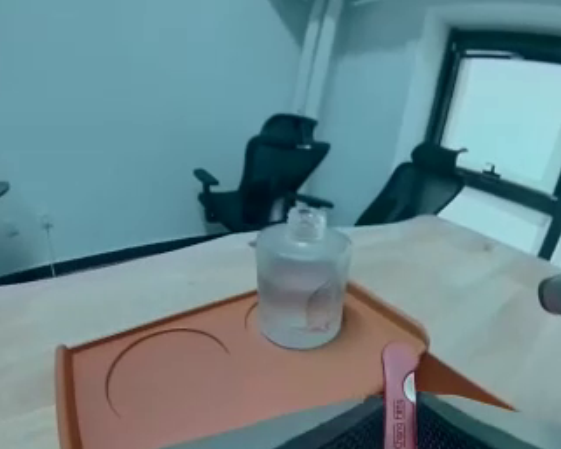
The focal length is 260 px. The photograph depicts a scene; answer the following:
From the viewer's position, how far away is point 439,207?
3.279 ft

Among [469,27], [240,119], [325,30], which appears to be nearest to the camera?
[469,27]

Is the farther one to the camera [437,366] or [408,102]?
[408,102]

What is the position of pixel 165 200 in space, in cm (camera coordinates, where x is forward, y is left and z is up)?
(193.3, 79.3, 17.4)

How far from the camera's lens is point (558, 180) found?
808mm

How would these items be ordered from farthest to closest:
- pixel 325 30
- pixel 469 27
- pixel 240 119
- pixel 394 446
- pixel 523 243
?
pixel 240 119 > pixel 325 30 > pixel 469 27 > pixel 523 243 > pixel 394 446

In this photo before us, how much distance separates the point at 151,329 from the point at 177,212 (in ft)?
6.279

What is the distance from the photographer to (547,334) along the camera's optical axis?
0.244 metres

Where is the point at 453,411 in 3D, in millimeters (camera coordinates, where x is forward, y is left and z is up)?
(64, -55, -66)

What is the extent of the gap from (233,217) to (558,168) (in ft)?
5.818

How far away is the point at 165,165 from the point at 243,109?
654mm

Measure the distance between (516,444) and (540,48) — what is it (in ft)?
5.759

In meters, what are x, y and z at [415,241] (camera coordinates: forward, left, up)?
(0.602, -0.330, -0.038)

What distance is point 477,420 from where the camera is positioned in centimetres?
5.4

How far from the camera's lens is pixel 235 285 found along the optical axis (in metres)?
0.389

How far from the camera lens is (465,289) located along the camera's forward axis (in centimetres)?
38.5

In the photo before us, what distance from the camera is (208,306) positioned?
22.2 cm

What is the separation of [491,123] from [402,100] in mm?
533

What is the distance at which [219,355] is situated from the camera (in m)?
0.177

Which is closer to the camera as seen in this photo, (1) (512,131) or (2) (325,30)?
(1) (512,131)

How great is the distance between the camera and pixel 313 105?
5.685 feet

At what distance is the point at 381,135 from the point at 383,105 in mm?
180

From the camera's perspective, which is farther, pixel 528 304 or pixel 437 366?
pixel 528 304
